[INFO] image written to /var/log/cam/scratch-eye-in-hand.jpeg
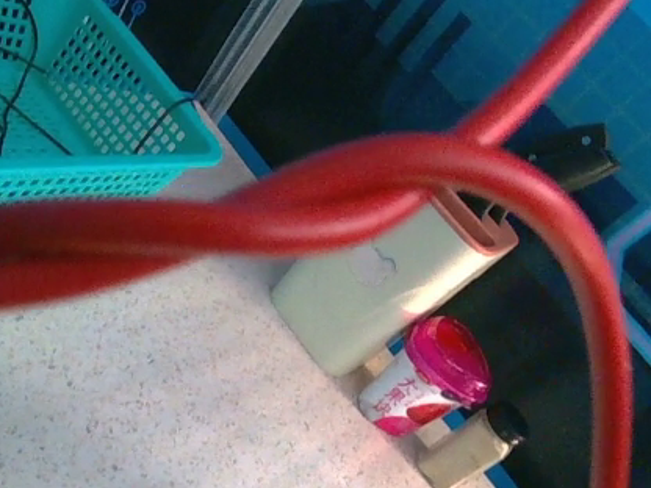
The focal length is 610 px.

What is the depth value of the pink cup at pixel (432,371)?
54.5 cm
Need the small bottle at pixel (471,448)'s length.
11.4 cm
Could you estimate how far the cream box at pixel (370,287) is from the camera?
56.2 cm
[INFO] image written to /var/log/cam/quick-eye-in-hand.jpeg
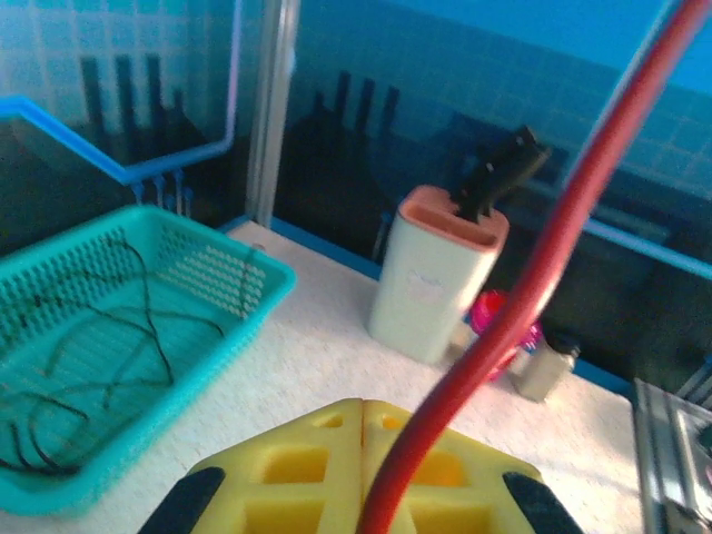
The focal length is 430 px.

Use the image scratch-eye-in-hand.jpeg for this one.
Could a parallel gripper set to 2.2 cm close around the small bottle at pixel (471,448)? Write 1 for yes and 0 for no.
0
